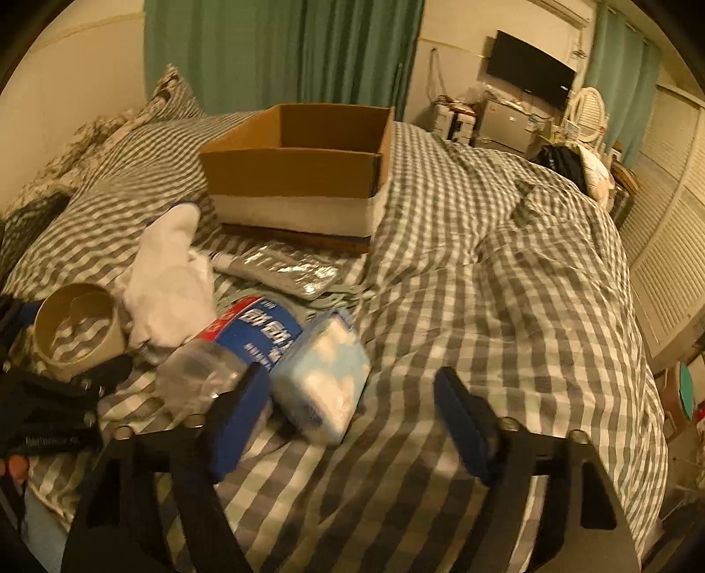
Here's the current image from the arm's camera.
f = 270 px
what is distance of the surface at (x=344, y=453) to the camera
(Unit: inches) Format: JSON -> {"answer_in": 4.9}
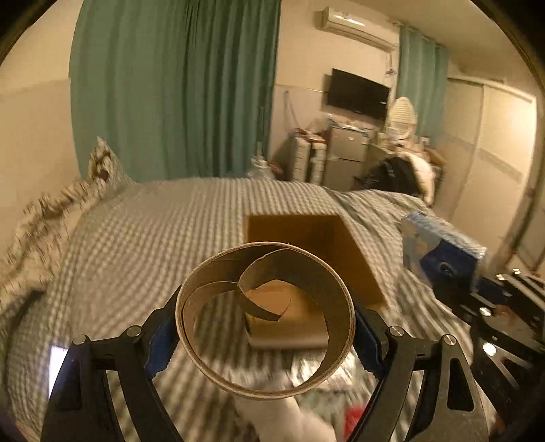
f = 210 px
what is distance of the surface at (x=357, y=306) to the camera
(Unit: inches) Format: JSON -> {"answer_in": 3.6}
